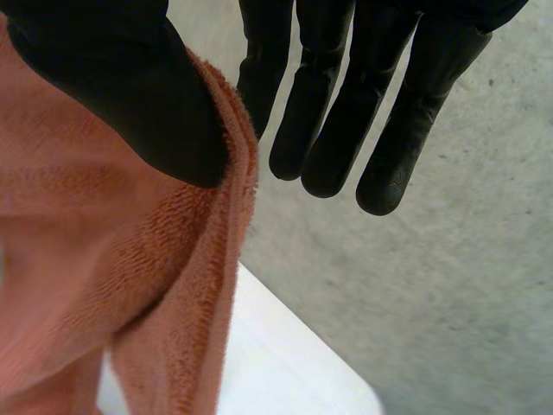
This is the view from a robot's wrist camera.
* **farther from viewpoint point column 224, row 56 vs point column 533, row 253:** point column 224, row 56
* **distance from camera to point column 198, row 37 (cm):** 74.8
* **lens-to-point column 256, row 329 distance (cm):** 60.1
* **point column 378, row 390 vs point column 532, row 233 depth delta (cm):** 10.1
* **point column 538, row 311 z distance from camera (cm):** 62.5
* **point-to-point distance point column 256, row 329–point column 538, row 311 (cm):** 52.3
